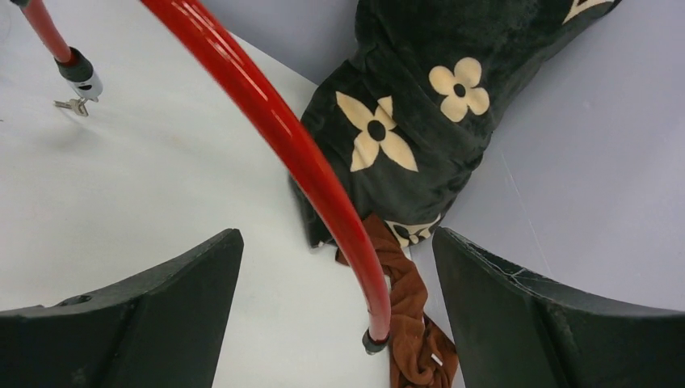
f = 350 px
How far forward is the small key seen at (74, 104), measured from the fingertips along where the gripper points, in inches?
9.5
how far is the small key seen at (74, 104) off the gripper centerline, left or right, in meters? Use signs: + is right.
-0.297
